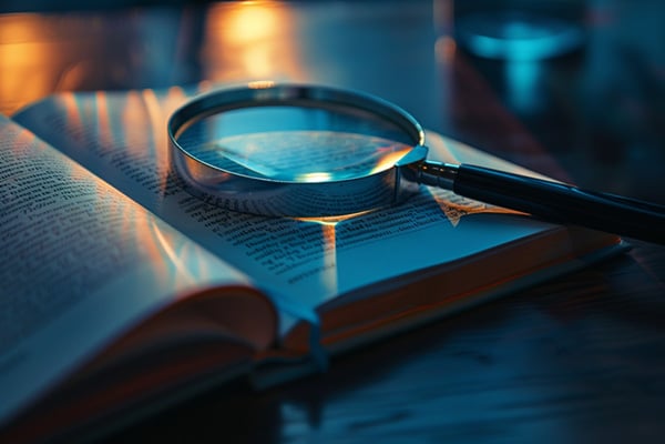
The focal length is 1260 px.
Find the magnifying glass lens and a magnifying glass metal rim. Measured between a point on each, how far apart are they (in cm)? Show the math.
Magnifying glass lens: at (297, 142), depth ≈ 47.2 cm
Magnifying glass metal rim: at (294, 190), depth ≈ 41.9 cm
Offset across the image ≈ 1.9 cm
Depth offset = 47.2 - 41.9 = 5.3 cm
Total distance = √(offset across the image² + depth offset²) = √(1.9² + 5.3²) = 5.6 cm
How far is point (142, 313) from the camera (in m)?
0.347
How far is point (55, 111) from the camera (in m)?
0.513
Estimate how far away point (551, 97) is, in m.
0.613
